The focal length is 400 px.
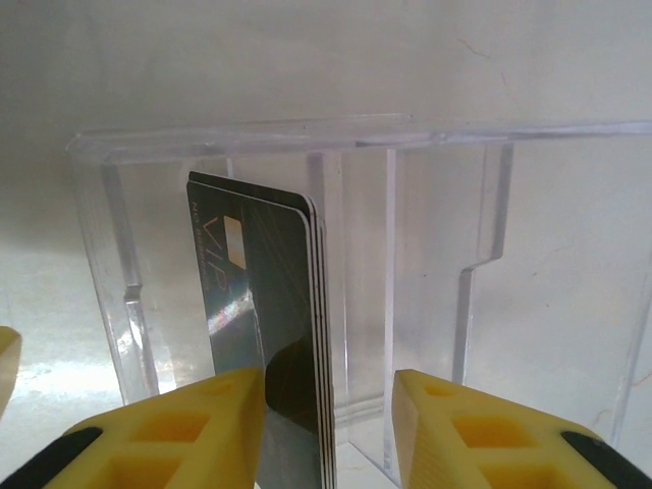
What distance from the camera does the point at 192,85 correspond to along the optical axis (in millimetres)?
104

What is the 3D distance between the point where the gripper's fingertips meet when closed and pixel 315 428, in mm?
15

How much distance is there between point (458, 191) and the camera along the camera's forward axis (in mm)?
136

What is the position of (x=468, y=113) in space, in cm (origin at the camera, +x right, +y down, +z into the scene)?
(4.6, -4.2, 12.8)

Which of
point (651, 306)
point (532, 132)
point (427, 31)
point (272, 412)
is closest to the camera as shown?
point (272, 412)

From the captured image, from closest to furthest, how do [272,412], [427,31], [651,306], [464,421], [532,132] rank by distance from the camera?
[464,421] < [272,412] < [427,31] < [532,132] < [651,306]

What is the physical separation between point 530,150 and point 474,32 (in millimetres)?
45

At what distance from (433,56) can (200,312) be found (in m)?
0.105

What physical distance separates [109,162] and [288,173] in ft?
0.156

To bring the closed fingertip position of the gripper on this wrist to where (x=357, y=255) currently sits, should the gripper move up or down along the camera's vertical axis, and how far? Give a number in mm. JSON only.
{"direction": "up", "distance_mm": 30}

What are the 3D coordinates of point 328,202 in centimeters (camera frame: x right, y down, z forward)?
(0.1, -1.3, 12.3)

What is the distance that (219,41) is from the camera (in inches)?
4.04

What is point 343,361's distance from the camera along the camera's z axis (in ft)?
0.467

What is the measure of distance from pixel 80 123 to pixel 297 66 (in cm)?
5.8

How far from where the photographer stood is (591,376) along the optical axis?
0.607 ft

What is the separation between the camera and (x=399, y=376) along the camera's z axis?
0.087 metres

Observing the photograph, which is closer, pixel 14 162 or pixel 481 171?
pixel 14 162

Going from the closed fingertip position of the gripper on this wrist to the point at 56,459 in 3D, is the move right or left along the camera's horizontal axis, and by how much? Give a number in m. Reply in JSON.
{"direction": "left", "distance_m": 0.039}

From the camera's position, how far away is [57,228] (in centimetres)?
10.5

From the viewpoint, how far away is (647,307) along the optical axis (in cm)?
18.2

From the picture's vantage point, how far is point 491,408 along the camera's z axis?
0.234ft

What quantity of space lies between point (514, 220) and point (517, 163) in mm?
21

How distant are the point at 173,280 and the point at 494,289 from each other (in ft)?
0.378

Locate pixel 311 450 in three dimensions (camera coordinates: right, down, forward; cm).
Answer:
(-0.3, 4.2, 8.2)

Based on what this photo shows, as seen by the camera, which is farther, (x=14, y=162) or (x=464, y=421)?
(x=14, y=162)

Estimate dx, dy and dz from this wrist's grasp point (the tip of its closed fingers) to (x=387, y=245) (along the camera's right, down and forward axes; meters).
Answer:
(0.020, -0.033, 0.040)

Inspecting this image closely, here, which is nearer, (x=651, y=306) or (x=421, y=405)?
(x=421, y=405)
